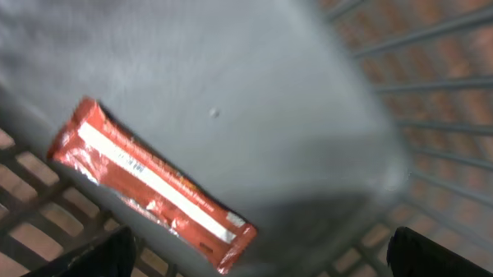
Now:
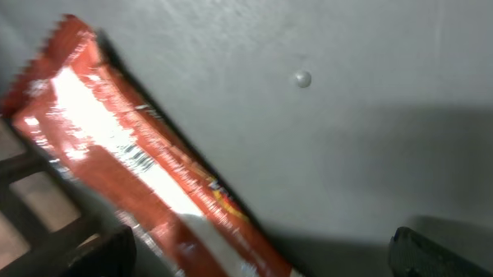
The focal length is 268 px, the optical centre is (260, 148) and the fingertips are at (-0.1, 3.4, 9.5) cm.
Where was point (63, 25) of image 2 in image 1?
[82, 103]
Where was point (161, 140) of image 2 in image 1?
[147, 154]
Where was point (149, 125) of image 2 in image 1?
[139, 147]
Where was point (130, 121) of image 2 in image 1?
[129, 147]
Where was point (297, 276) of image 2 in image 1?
[232, 214]
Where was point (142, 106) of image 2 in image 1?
[133, 138]
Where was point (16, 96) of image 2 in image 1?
[56, 145]
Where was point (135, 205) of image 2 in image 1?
[136, 193]
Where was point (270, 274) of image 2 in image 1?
[217, 215]
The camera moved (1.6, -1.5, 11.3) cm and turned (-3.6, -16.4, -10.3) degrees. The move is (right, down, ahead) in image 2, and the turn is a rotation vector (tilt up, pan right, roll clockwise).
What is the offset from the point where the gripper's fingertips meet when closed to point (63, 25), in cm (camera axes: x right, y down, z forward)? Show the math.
Same point in image 1: (82, 103)
Lens distortion: small
With the camera's turn undone = (82, 103) rotated by (3.6, 16.4, 10.3) degrees = (186, 71)
Disparity in x = 186 - 63 = 123 px
Pixels from centre = 186 - 260 = -74 px
Depth = (focal length * move right - pixels from centre * move ahead) / disparity = (268 * 1.6 - (-74) * 11.3) / 123 = (428.8 - (-836.2)) / 123 = 1265 / 123 = 10.3 cm
Right of the camera = (x - centre x) * depth / focal length = (63 - 260) * 10.3 / 268 = -7.6 cm
Down from the camera = (y - centre y) * depth / focal length = (25 - 148) * 10.3 / 268 = -4.7 cm
Offset = (right, down, depth) - fingertips = (-7.6, -4.7, 10.3) - (-0.1, 3.4, 9.5) = (-7.5, -8.1, 0.8) cm
Is that point where the fingertips would close? no
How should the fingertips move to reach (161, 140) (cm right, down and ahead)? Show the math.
Same point in image 1: (147, 154)
Lens distortion: small
With the camera's turn undone = (147, 154) rotated by (3.6, 16.4, 10.3) degrees = (231, 125)
Disparity in x = 231 - 161 = 70 px
Pixels from centre = 231 - 260 = -29 px
Depth = (focal length * move right - pixels from centre * move ahead) / disparity = (268 * 1.6 - (-29) * 11.3) / 70 = (428.8 - (-327.7)) / 70 = 756.5 / 70 = 10.8 cm
Right of the camera = (x - centre x) * depth / focal length = (161 - 260) * 10.8 / 268 = -4.0 cm
Down from the camera = (y - centre y) * depth / focal length = (140 - 148) * 10.8 / 268 = -0.3 cm
Offset = (right, down, depth) - fingertips = (-4.0, -0.3, 10.8) - (-0.1, 3.4, 9.5) = (-3.9, -3.7, 1.3) cm
Is that point where the fingertips would close? no
